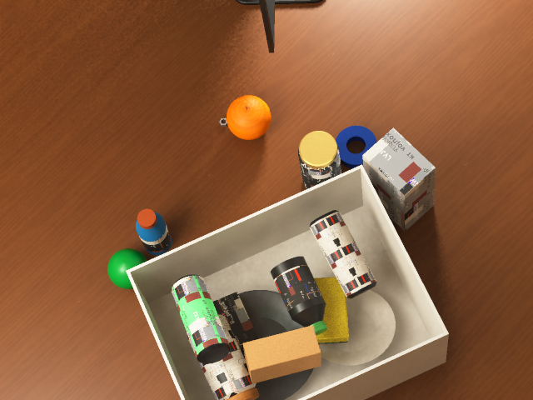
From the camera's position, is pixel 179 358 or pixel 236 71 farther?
pixel 236 71

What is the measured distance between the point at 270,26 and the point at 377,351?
0.538 metres

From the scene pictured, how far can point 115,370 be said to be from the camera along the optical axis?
2.375 meters

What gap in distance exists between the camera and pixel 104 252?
8.031ft

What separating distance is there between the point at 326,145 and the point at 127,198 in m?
0.369

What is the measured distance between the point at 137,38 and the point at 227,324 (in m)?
0.590

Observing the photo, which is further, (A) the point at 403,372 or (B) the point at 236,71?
(B) the point at 236,71

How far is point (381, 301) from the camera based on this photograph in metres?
2.353

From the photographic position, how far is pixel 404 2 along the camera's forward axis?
2563 mm

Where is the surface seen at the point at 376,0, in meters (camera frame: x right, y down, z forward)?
(0.192, -0.349, 2.569)

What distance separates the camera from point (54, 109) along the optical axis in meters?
2.549

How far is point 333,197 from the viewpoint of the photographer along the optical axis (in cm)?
234.2

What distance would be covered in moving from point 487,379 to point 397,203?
0.311 m

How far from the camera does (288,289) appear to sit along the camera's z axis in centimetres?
225.9

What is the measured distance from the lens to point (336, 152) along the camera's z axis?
233.4 cm

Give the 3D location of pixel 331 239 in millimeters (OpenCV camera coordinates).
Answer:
(100, 61, 2278)
